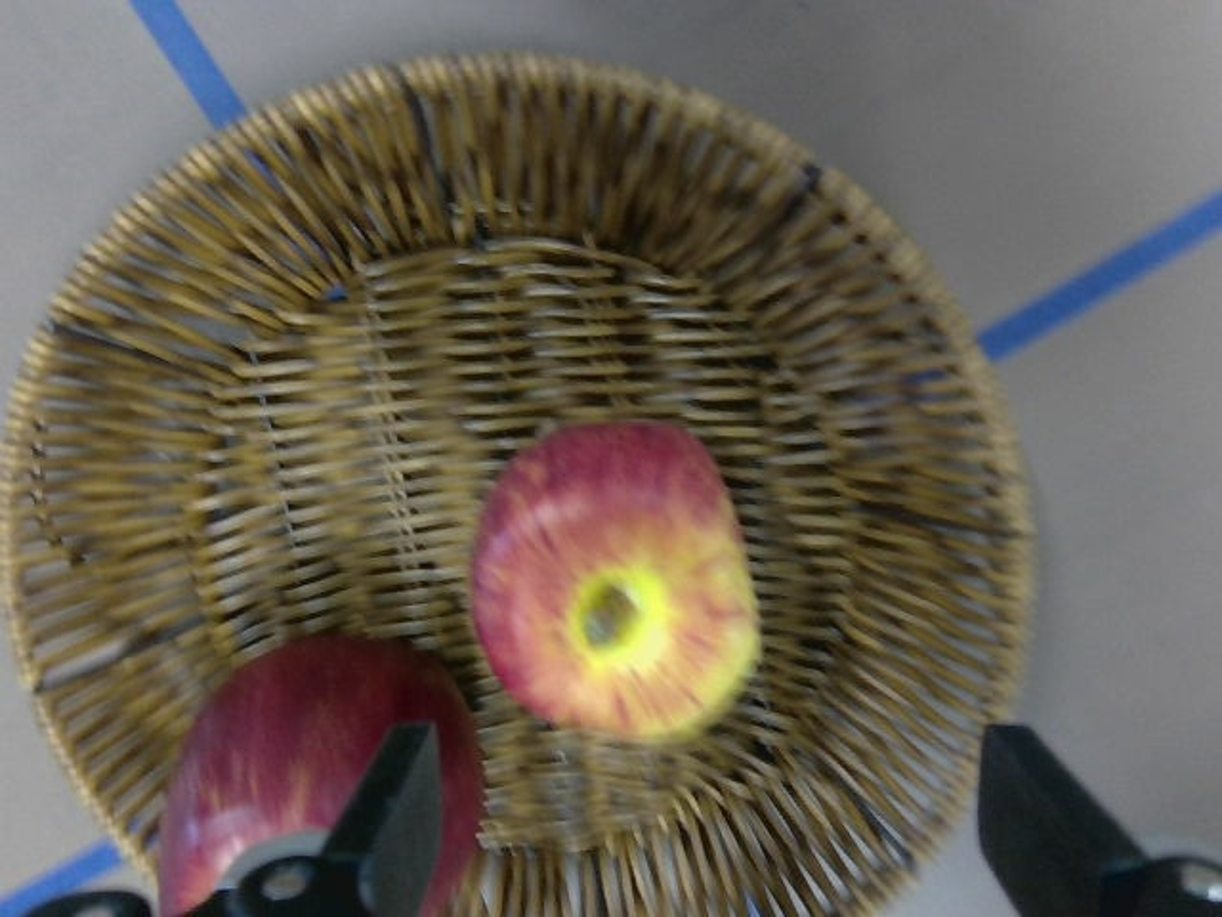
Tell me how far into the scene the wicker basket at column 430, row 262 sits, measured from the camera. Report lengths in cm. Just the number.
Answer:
22.7
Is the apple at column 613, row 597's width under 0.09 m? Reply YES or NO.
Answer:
YES.
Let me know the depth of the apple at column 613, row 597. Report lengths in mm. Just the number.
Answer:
183
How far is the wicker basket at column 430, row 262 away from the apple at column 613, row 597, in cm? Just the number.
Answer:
10.2
